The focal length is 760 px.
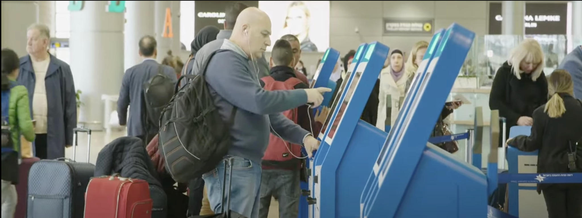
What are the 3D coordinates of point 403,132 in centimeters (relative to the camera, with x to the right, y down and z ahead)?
(35, 7, 233)

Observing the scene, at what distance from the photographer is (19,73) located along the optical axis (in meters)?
5.03

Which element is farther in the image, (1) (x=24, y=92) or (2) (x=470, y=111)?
(2) (x=470, y=111)

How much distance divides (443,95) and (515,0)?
18298 millimetres

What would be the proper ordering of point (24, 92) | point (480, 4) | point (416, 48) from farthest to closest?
1. point (480, 4)
2. point (416, 48)
3. point (24, 92)

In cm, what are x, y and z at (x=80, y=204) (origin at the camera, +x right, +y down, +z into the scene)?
(-118, 54, 425)

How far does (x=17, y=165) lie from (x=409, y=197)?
128 cm

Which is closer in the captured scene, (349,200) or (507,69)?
(349,200)

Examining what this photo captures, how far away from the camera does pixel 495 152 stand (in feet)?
8.21

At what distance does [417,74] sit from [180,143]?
90 centimetres

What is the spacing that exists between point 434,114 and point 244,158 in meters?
0.88

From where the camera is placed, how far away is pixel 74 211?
420 cm

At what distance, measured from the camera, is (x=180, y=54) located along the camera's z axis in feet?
73.8

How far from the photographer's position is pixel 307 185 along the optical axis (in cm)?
456

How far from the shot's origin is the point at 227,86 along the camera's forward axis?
278 centimetres

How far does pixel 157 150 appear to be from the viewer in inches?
173

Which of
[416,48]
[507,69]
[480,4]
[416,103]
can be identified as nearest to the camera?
[416,103]

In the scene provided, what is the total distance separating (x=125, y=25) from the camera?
16734 mm

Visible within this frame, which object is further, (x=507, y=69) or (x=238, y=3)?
(x=507, y=69)

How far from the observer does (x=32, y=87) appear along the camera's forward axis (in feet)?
16.6

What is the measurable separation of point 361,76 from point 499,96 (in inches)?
91.5

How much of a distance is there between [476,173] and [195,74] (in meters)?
1.27

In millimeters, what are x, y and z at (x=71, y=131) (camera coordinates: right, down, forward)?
(-1539, 157, 5328)
